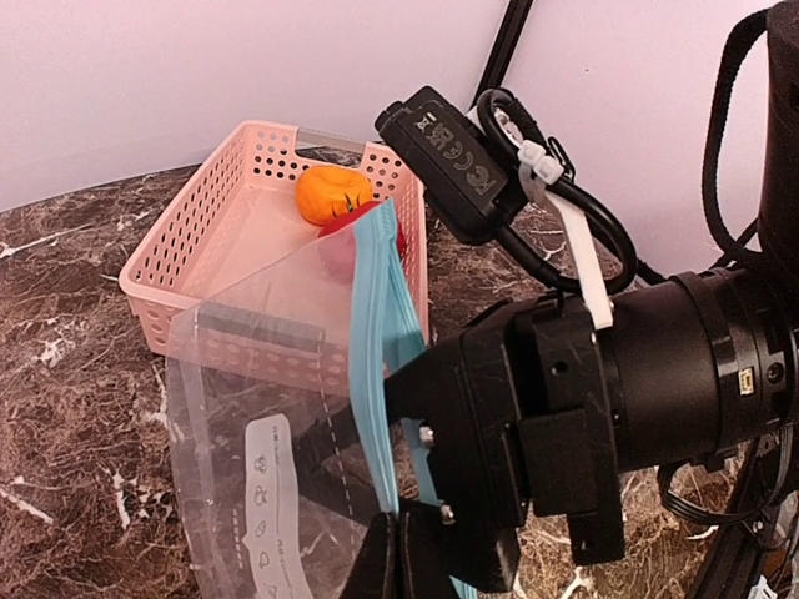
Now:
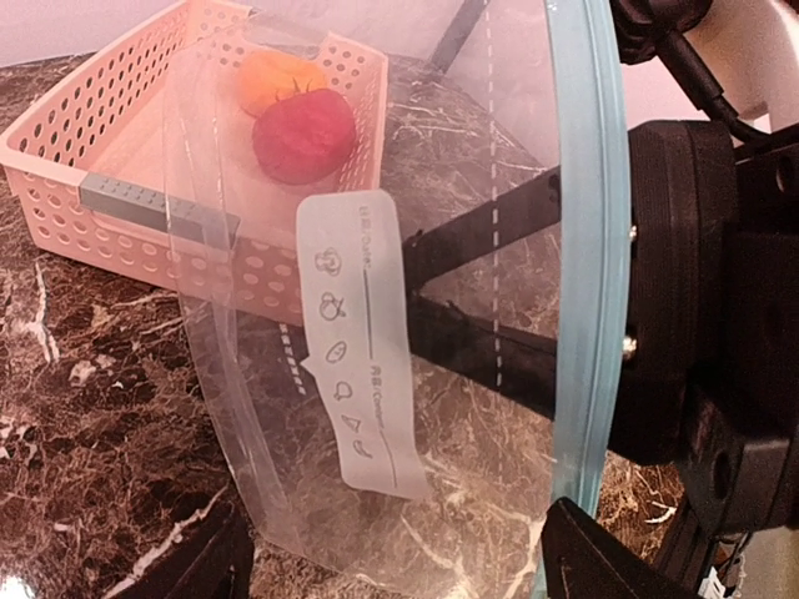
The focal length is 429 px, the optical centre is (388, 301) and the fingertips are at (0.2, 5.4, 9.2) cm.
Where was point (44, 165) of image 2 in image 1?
[162, 294]
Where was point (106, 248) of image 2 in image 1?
[215, 353]
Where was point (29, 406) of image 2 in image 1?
[163, 477]
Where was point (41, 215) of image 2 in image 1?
[159, 329]
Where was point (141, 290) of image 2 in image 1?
[245, 382]
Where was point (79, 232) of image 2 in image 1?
[190, 341]
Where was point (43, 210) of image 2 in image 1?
[160, 325]
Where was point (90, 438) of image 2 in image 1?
[215, 499]
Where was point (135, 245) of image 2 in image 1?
[240, 350]
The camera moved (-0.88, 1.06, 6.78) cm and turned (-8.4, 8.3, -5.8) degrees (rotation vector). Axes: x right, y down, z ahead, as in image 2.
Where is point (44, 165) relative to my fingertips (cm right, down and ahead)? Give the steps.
In image 1: (162, 294)
Lens distortion: too large to triangulate
Depth ≈ 14.7 cm
Right of the camera ≈ -16.0 cm
Down from the camera ≈ -6.3 cm
Offset = (right, down, depth) - fingertips = (-16.0, -6.3, 14.7) - (0.2, 5.4, 9.2) = (-16.2, -11.7, 5.5) cm
If I closed now, would that point be between the fingertips? no
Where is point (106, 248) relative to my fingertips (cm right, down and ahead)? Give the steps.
In image 1: (215, 353)
Lens distortion: too large to triangulate
Depth ≈ 20.3 cm
Right of the camera ≈ -15.8 cm
Down from the camera ≈ -2.9 cm
Offset = (right, down, depth) - fingertips = (-15.8, -2.9, 20.3) - (0.2, 5.4, 9.2) = (-16.0, -8.3, 11.1) cm
If I closed now, would that point be between the fingertips? no
